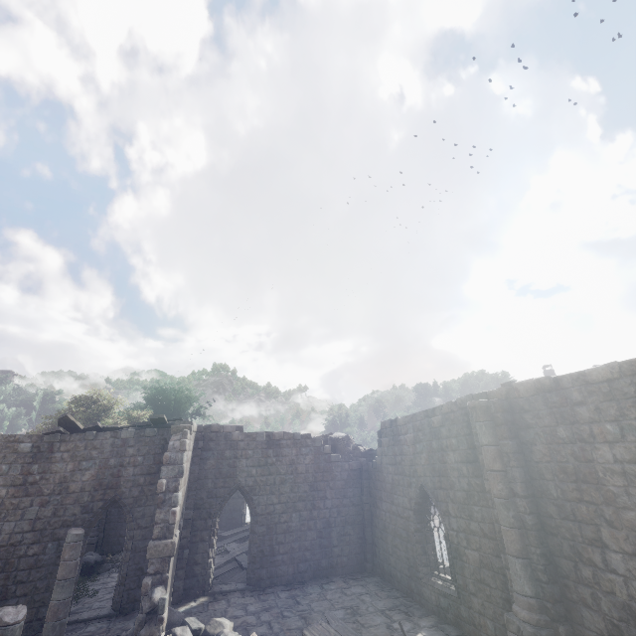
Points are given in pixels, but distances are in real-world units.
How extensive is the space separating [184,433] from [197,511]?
497 cm

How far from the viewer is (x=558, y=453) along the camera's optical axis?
7867 mm

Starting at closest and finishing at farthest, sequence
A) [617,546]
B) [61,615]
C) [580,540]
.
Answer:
[617,546] < [580,540] < [61,615]

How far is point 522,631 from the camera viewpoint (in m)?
7.61

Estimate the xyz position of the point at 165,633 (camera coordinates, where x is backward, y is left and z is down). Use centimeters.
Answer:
(-923, 443, 915)

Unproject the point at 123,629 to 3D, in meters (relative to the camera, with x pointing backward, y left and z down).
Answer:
(-11.28, 6.89, 11.05)

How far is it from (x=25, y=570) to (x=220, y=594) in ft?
24.5

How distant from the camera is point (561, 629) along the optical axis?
7.22m

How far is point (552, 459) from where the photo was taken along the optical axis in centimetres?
802

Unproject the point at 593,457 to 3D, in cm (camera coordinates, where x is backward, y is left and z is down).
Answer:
(-714, -620, 314)

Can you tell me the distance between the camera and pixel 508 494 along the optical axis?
859cm

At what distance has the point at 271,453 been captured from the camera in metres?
16.5

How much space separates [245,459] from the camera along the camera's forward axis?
1600 centimetres

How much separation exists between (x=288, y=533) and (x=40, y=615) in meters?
9.62

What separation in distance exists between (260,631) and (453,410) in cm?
995

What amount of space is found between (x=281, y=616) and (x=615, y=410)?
41.9ft

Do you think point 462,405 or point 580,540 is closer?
point 580,540

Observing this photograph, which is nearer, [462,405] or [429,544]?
[462,405]

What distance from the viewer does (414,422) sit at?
13.4 metres

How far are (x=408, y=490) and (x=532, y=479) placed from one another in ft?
20.0

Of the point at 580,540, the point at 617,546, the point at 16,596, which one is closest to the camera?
the point at 617,546

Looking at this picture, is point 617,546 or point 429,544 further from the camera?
point 429,544

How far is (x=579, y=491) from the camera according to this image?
7348mm
